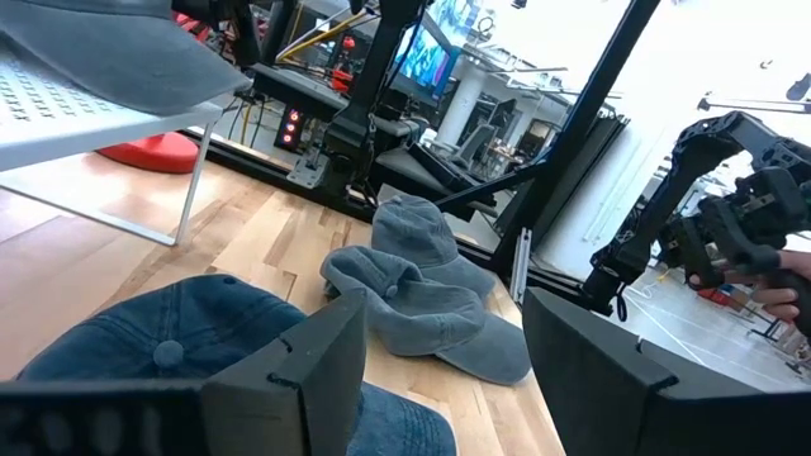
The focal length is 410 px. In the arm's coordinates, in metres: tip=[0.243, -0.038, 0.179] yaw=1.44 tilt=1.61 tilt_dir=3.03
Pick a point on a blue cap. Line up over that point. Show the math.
Blue cap: pixel (151, 342)
Spot straight below the gripper: below the image
Error right in the image ≈ -0.122 m
Error up in the image ≈ 0.130 m
Image right, in the arm's axes = (cos(yaw), sin(yaw)) = (cos(1.44), sin(1.44)) = (0.130, 0.991)
Image up, in the arm's axes = (-sin(yaw), cos(yaw)) = (-0.991, 0.130)
Move = error right × image right + error up × image up = -0.122 × (0.130, 0.991) + 0.130 × (-0.991, 0.130) = (-0.145, -0.104) m
Target = tip + move = (0.243, -0.038) + (-0.145, -0.104) = (0.098, -0.142) m
Length of the move = √((-0.145)² + (-0.104)²) = 0.178 m
Lined up to begin with (within 0.02 m)? 0.178 ≥ 0.02, so no
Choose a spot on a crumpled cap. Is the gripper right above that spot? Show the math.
Crumpled cap: pixel (425, 291)
Spot straight below the gripper: below the image
Error right in the image ≈ 0.079 m
Error up in the image ≈ 0.374 m
Image right, in the arm's axes = (cos(yaw), sin(yaw)) = (cos(1.44), sin(1.44)) = (0.130, 0.991)
Image up, in the arm's axes = (-sin(yaw), cos(yaw)) = (-0.991, 0.130)
Move = error right × image right + error up × image up = 0.079 × (0.130, 0.991) + 0.374 × (-0.991, 0.130) = (-0.360, 0.127) m
Target = tip + move = (0.243, -0.038) + (-0.360, 0.127) = (-0.117, 0.089) m
Length of the move = √((-0.360)² + 0.127²) = 0.382 m
Lined up (within 0.02 m)? 0.382 ≥ 0.02, so no
